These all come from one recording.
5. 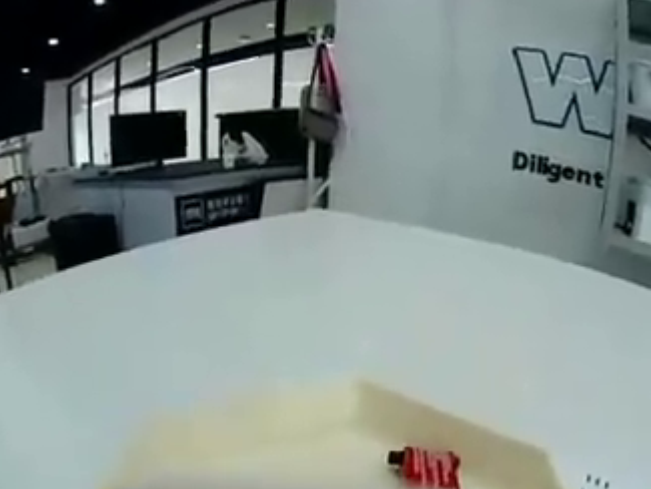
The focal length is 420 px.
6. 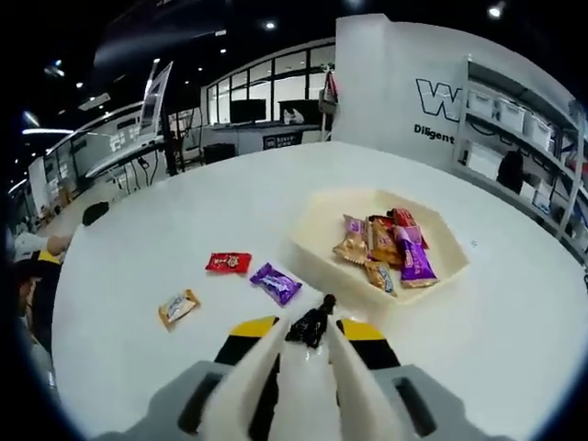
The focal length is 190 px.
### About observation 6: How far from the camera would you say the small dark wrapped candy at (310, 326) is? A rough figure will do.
13 centimeters

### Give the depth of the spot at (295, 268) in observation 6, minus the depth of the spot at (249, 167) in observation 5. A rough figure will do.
-210 centimeters

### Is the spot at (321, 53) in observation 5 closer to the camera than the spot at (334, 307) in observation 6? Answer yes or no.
no

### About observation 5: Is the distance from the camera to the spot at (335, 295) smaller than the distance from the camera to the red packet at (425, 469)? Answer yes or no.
no

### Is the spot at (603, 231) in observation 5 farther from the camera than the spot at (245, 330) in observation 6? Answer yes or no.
yes

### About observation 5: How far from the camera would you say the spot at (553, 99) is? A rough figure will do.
208 centimeters

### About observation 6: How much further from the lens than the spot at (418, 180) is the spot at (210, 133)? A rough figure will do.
182 centimeters

